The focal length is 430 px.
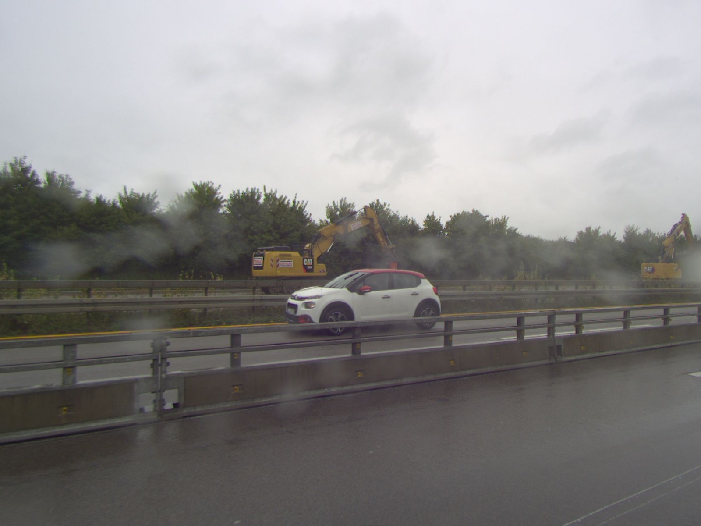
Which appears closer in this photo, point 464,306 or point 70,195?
point 464,306

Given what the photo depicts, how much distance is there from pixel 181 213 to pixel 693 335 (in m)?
35.5

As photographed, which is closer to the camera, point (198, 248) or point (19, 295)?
point (19, 295)

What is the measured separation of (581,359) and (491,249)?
45161 millimetres

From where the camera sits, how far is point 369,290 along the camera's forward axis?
33.7 ft

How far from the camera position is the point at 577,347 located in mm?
7338

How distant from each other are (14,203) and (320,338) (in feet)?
100

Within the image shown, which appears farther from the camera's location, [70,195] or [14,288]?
[70,195]

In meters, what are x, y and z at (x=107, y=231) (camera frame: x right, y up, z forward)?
(-17.70, 2.22, 32.69)

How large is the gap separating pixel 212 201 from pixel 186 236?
420 centimetres

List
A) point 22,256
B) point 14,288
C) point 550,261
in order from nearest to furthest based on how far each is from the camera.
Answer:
point 14,288 < point 22,256 < point 550,261

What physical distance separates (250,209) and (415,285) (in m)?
29.8

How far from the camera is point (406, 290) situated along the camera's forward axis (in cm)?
1065

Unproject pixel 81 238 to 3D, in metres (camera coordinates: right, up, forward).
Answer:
(-19.14, 1.70, 31.97)

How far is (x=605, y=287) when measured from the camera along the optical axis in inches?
784

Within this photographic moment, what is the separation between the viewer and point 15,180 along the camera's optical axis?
30.7 metres

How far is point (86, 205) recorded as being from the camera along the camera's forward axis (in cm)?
3293

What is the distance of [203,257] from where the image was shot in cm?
3500

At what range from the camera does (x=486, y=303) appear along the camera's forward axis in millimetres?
16347

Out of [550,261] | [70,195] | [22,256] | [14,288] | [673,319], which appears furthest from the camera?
[550,261]

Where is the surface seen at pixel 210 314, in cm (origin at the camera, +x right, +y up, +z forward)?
(-383, -137, 1213)

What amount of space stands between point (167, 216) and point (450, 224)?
2903 centimetres

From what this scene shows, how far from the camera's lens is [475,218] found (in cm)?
4892
